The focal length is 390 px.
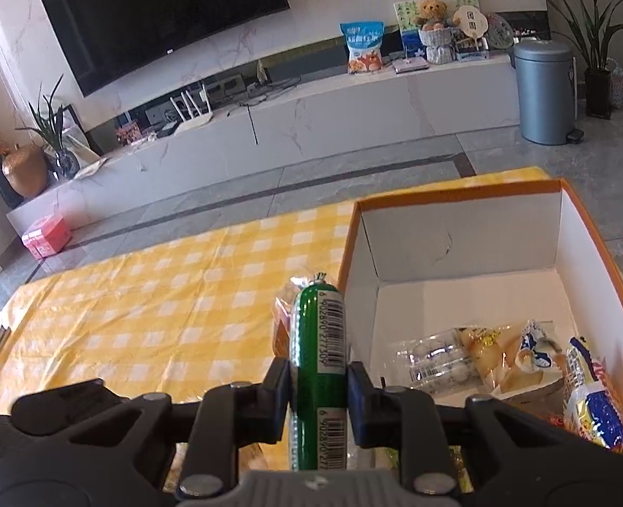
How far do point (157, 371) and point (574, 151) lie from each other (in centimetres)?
154.7

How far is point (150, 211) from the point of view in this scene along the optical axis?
1.94 metres

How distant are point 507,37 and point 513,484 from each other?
191.0 cm

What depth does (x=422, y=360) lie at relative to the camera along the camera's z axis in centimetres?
33.6

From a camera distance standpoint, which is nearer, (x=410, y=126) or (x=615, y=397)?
(x=615, y=397)

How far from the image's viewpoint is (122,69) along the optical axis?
1.72 m

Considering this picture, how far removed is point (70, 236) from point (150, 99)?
3.145 ft

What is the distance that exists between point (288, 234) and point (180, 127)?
1515 mm

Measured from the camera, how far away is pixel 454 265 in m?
0.41

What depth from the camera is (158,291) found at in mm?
567

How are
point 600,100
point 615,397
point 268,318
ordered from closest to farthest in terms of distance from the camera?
1. point 615,397
2. point 268,318
3. point 600,100

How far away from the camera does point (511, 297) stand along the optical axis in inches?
14.18

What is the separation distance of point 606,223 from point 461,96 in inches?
32.74

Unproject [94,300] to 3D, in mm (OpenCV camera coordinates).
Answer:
(-373, 76, 608)

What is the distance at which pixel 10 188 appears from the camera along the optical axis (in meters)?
2.14

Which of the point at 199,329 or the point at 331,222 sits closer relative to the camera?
the point at 199,329

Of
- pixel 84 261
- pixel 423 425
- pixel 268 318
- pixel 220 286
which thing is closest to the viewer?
pixel 423 425

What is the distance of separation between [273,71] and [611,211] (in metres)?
1.56

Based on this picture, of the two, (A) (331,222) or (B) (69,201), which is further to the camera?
(B) (69,201)

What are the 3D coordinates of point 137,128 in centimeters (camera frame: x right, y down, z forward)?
(-98.9, -72.2, 204.2)

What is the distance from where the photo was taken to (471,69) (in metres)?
1.42

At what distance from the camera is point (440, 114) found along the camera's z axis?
156.2 cm

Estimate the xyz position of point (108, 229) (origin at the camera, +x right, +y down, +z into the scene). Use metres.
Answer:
(-1.105, -0.144, 1.977)
